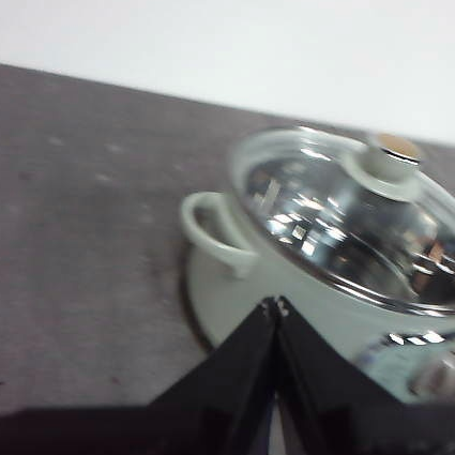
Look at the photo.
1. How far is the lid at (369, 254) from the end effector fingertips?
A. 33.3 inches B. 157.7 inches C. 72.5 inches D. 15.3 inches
D
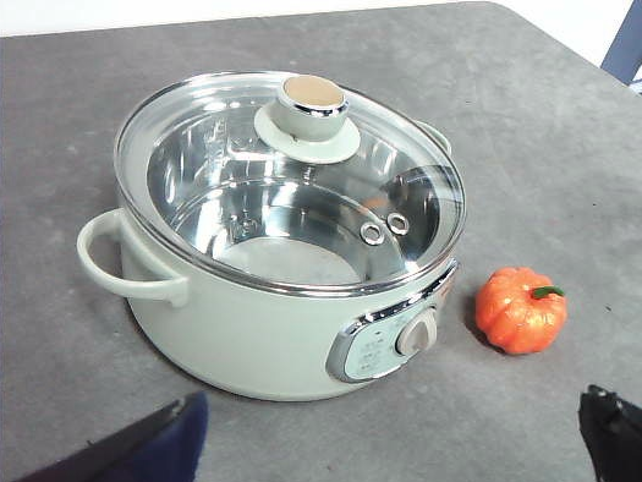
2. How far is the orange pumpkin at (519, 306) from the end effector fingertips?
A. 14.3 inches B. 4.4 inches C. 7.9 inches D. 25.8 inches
A
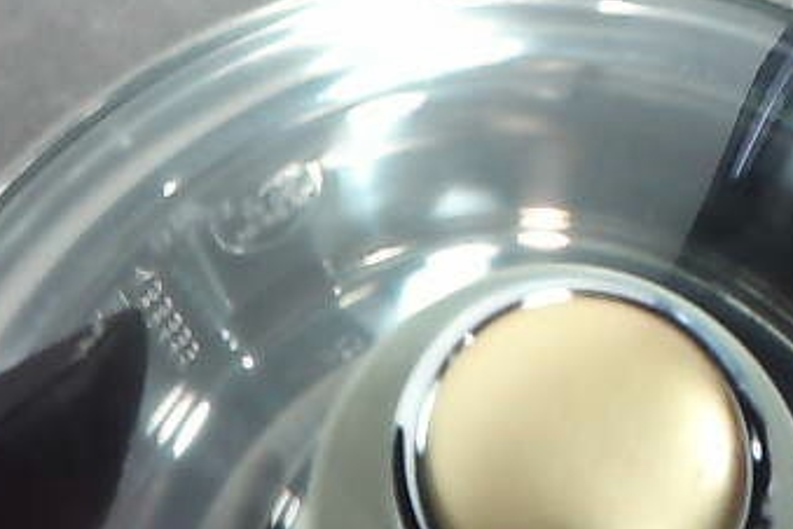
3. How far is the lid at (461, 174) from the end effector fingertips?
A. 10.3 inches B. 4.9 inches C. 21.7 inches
B
